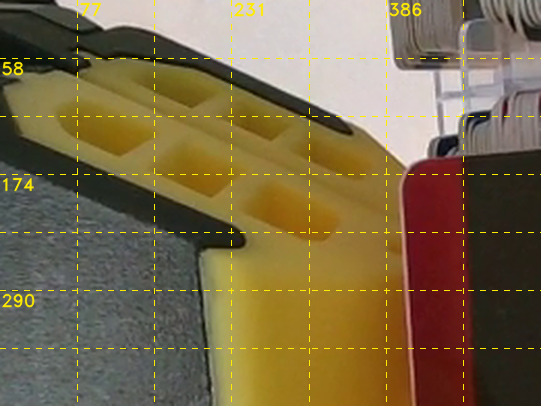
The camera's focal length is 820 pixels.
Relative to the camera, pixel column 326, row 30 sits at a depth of 25.2 cm.
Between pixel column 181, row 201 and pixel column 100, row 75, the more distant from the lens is pixel column 100, row 75.
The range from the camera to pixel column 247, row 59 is 28.3 cm.
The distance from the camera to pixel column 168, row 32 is 31.7 cm.
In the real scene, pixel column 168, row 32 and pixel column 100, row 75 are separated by 21.6 cm, point to point.
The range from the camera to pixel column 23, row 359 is 8.6 cm.
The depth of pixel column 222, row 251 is 7.8 cm.
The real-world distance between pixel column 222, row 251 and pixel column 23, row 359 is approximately 2.4 cm.
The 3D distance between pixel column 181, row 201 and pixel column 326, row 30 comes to 17.8 cm.
